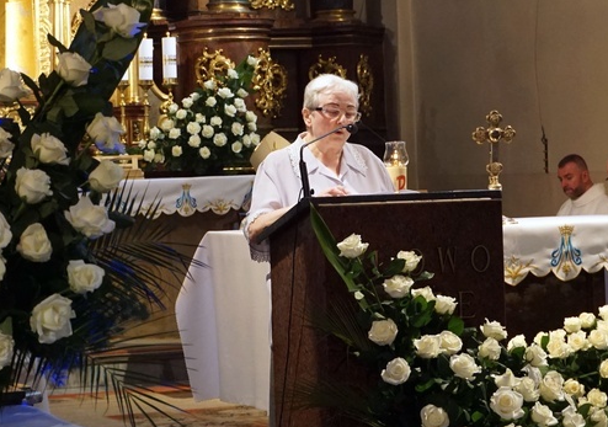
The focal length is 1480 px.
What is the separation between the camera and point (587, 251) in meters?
6.48

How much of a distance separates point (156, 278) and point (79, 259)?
16.0 inches

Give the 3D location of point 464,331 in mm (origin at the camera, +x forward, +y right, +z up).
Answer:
(4278, 464, -341)

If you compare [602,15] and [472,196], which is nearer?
[472,196]

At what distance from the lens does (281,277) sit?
4.64 meters

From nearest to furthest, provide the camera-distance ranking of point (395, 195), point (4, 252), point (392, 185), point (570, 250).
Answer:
point (4, 252), point (395, 195), point (392, 185), point (570, 250)

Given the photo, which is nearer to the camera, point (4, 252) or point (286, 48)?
point (4, 252)

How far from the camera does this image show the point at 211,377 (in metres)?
7.48

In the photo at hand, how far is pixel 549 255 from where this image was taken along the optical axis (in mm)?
6434

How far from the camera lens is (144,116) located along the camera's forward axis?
428 inches

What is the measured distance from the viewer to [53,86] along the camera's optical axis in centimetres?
305

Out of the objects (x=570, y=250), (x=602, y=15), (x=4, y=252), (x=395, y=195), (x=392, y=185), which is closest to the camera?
(x=4, y=252)

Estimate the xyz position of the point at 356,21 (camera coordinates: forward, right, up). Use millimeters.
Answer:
(13104, 463, 1700)

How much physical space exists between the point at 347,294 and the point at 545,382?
0.65 m

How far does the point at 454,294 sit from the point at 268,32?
27.4 feet

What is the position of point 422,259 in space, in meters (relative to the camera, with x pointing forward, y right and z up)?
(4.33, 0.35, -0.13)

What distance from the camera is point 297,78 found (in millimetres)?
13306

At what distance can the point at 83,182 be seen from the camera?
9.96 ft

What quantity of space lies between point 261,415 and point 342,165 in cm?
298

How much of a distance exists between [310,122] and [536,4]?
24.2 feet

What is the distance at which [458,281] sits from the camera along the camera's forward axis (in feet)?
14.4

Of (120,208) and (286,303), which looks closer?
(120,208)

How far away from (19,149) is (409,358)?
5.15 feet
